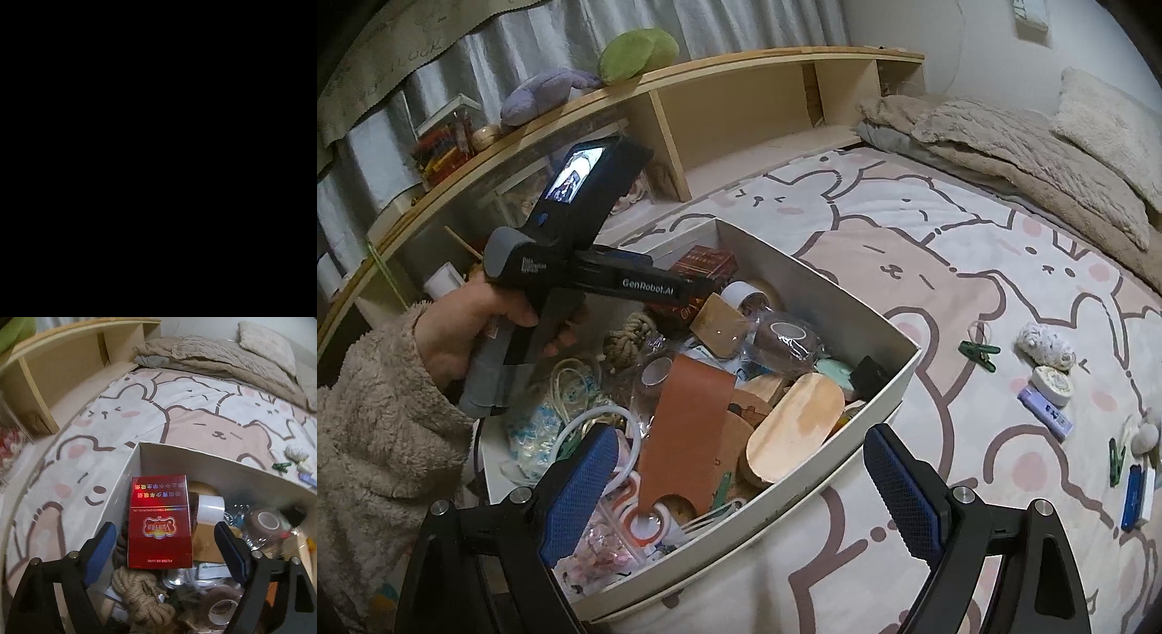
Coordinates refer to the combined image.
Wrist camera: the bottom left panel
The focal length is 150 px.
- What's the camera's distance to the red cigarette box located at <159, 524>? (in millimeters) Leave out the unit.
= 123
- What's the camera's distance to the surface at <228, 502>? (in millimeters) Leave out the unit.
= 190
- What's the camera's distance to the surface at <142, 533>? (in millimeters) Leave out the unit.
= 120
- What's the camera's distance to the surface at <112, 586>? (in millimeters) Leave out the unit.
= 136
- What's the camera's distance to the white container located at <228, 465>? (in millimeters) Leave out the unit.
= 146
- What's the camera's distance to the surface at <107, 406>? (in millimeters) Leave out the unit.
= 398
